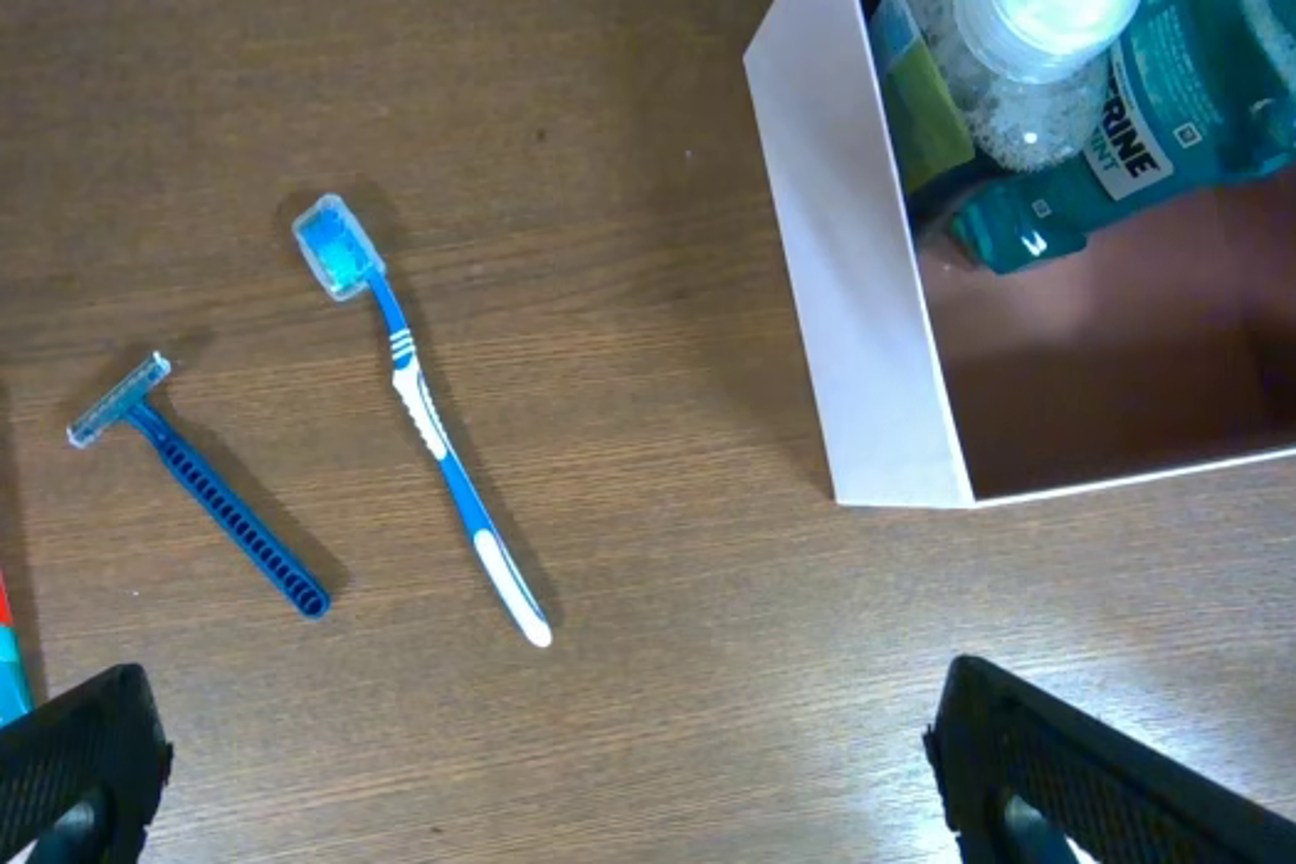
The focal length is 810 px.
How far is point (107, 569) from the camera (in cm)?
30.0
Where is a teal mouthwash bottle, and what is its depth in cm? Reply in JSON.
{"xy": [1225, 65], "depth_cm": 20.7}
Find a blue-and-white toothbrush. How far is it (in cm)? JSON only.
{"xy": [336, 245], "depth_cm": 30.3}
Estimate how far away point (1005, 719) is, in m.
0.081
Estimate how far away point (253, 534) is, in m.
0.298
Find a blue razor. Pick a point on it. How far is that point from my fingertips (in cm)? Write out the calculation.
Where the fingertips would meet: pixel (548, 704), depth ≈ 9.5 cm
Blue razor: pixel (122, 406), depth ≈ 29.6 cm
Ahead = object depth - fingertip depth = 29.6 - 9.5 = 20.1 cm
Right of the fingertips ≈ -16.0 cm
Down from the fingertips ≈ -3.9 cm
Straight-line distance = √(ahead² + right² + down²) = √(20.1² + (-16.0)² + (-3.9)²) = 26.0 cm
